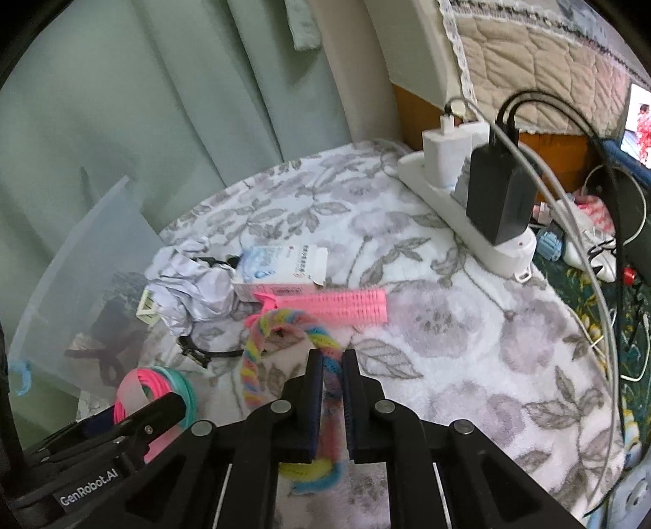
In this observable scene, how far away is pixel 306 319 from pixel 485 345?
0.117 metres

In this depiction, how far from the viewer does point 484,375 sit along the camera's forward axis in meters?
0.126

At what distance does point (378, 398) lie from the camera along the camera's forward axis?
80 millimetres

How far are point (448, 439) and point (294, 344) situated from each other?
144 mm

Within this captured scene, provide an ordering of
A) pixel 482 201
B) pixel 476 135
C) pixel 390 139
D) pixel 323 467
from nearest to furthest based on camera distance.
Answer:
pixel 323 467 → pixel 482 201 → pixel 476 135 → pixel 390 139

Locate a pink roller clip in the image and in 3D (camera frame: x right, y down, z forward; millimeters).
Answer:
[337,304], at (8, 27, 176)

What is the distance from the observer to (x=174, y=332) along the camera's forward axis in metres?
0.212

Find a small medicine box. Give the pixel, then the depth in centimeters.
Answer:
(282, 266), 20.8 centimeters

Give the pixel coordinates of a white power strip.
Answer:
[462, 203]

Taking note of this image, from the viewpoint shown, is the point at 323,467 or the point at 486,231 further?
the point at 486,231

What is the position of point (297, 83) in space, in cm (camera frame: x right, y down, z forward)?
(-4.2, -27.9, 32.1)

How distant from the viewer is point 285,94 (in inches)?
12.86

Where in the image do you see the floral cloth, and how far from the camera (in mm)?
(449, 329), 155 mm

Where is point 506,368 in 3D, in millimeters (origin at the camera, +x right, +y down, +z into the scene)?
(114, 62, 122)

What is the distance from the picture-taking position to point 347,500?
100 millimetres

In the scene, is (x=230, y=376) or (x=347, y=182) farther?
(x=347, y=182)

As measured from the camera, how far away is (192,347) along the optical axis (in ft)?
0.705

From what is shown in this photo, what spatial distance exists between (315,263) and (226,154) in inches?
11.83

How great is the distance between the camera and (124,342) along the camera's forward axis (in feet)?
0.745

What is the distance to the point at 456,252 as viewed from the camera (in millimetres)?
196

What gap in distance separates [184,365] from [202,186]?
1.111 ft
